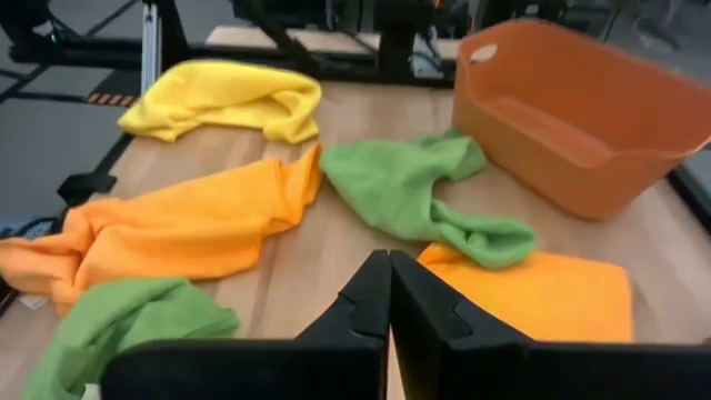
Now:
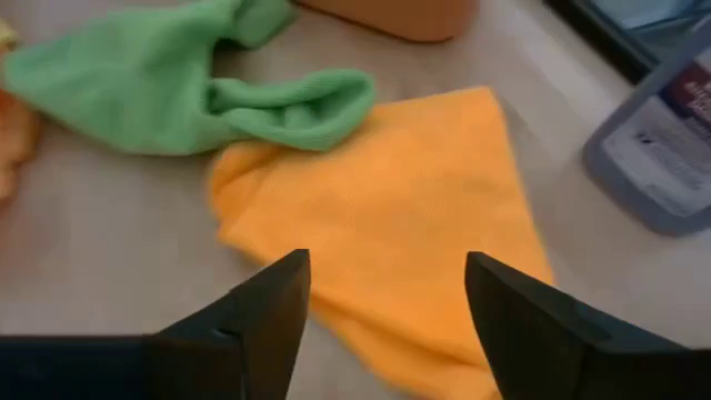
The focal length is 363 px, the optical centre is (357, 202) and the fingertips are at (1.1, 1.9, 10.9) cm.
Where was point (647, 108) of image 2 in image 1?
out of view
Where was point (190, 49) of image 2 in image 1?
[427, 179]
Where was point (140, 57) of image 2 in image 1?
[402, 178]
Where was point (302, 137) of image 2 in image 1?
[482, 255]
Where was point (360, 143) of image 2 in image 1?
[516, 273]
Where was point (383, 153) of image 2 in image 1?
[533, 287]
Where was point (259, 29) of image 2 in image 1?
[464, 171]
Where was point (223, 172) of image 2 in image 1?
[425, 257]
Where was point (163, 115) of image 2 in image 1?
[400, 210]
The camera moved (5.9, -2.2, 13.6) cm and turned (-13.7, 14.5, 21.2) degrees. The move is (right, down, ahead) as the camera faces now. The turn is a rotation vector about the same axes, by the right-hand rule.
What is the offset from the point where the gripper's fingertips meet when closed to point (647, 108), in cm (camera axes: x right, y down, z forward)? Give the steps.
Same point in image 1: out of view, so can't triangulate
Estimated depth ≈ 20.8 cm
Right of the camera ≈ 16.8 cm
Down from the camera ≈ -5.5 cm
From the fingertips = (right, down, depth) - fingertips = (16.8, -5.5, 20.8) - (1.1, 1.9, 10.9) = (15.7, -7.4, 9.9) cm
Would the fingertips close on that exact spot? no
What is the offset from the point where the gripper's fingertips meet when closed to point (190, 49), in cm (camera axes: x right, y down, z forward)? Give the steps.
Same point in image 1: (427, 179)
Lens distortion: small
Corrected for the turn = (427, 179) rotated by (13.7, -14.5, -21.2) degrees = (307, 83)
Shift in x = 307 - 190 = 117 px
Pixels from centre = 307 - 357 = -50 px
Depth = (focal length · move right - pixels from centre · move ahead) / shift = (363 · 5.9 - (-50) · 13.6) / 117 = (2141.7 - (-680)) / 117 = 2821.7 / 117 = 24.1 cm
Right of the camera ≈ -11.2 cm
Down from the camera ≈ -10.3 cm
From the fingertips = (right, down, depth) - fingertips = (-11.2, -10.3, 24.1) - (1.1, 1.9, 10.9) = (-12.3, -12.2, 13.2) cm
Would the fingertips close on that exact spot? no
